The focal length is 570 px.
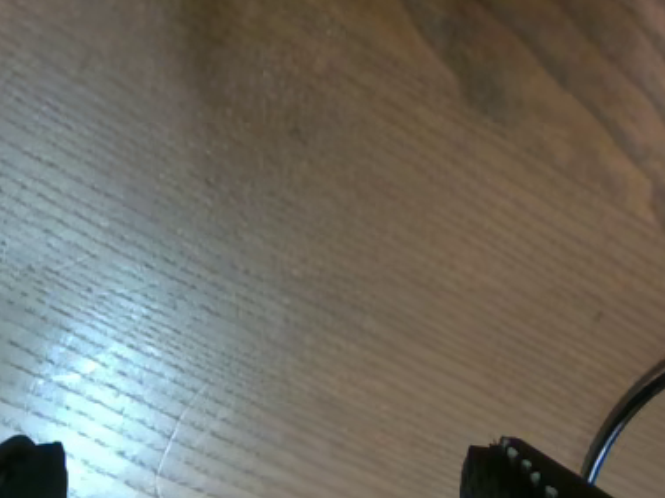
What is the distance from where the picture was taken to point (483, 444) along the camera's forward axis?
230 millimetres

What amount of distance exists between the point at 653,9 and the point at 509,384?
0.437 feet

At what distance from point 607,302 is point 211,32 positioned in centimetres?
16.8

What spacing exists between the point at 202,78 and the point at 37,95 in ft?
0.153

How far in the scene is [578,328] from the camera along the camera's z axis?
221mm

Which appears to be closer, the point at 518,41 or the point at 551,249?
the point at 518,41

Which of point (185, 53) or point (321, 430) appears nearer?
point (185, 53)

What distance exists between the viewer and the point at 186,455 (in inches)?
7.96

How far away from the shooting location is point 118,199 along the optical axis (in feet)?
0.550

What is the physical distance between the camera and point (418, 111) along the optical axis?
18.1 cm

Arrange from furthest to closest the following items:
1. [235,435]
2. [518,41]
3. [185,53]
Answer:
[235,435]
[518,41]
[185,53]

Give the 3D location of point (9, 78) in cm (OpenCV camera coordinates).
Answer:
(-9.0, -4.8, 15.0)

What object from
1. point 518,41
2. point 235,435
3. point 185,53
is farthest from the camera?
point 235,435

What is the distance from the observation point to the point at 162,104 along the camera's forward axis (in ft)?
0.532

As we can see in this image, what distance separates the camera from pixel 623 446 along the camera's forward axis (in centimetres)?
24.7

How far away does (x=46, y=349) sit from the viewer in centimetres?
17.7

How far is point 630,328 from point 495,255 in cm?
6.7

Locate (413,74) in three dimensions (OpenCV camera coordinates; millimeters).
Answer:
(23, -52, 177)

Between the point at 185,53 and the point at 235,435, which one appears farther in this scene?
the point at 235,435

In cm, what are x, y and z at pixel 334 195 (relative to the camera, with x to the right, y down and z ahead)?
(0.0, -1.7, 18.3)

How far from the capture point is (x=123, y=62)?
15.6cm

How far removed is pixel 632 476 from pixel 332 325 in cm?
15.6

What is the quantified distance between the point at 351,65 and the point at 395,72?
0.014m
